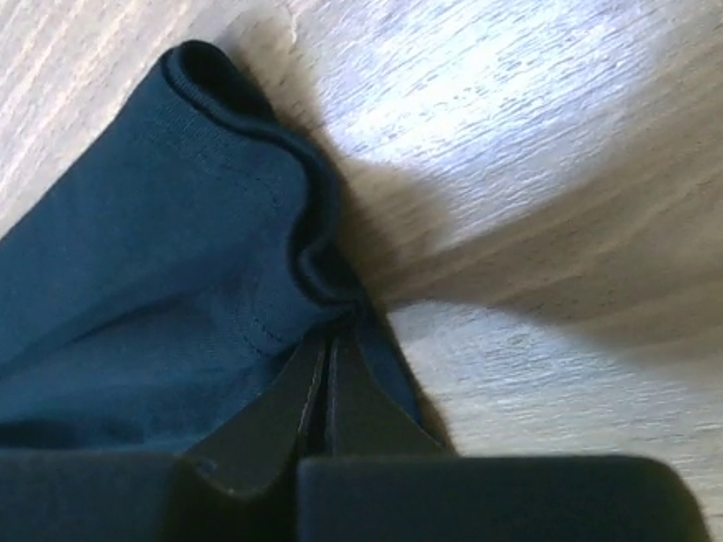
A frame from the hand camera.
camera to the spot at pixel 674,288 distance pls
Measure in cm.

Around 12.2 centimetres.

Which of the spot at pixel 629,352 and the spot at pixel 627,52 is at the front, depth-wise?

Looks like the spot at pixel 627,52.

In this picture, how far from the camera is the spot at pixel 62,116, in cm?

The spot at pixel 62,116 sits about 20.1 centimetres away.

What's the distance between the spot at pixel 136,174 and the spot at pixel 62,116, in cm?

The distance is about 4.6 centimetres.

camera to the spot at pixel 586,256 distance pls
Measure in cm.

The camera is 12.8 centimetres from the spot at pixel 586,256.

